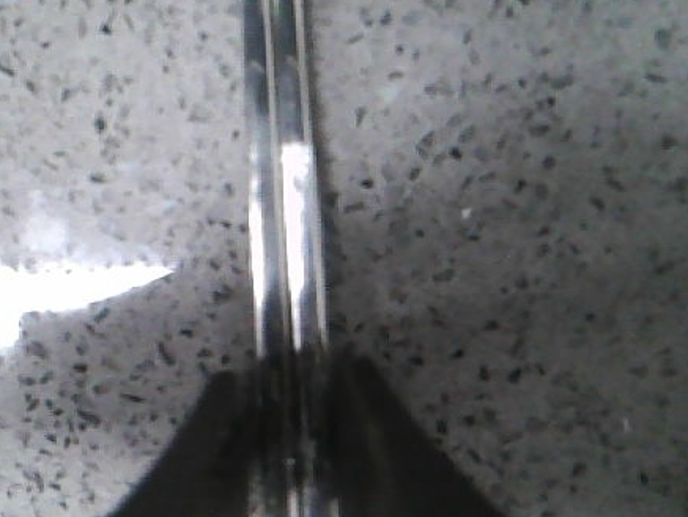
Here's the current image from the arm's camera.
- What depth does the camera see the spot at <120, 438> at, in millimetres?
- 126 millimetres.
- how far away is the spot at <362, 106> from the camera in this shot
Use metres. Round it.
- 0.12 metres.
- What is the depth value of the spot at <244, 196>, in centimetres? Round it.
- 12 centimetres.
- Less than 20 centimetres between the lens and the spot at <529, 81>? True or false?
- True.
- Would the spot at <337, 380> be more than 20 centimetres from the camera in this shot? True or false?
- False.
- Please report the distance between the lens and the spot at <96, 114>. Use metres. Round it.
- 0.12 metres.
